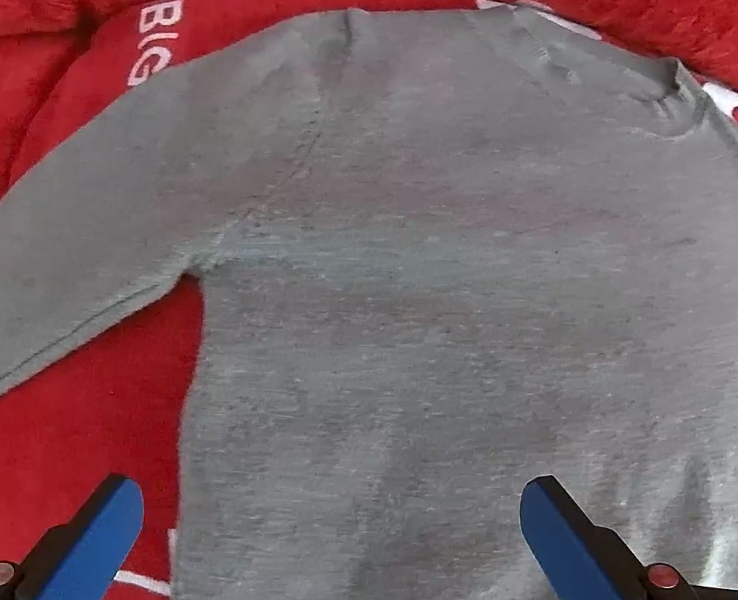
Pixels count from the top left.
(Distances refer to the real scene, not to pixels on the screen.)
the point at <359, 573> / the point at <87, 25> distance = 0.426 m
viewer distance to the point at <15, 204> = 0.205 m
d(the point at <117, 445>, the point at <440, 66>) = 0.250 m
the point at <1, 176> z-depth = 0.231 m
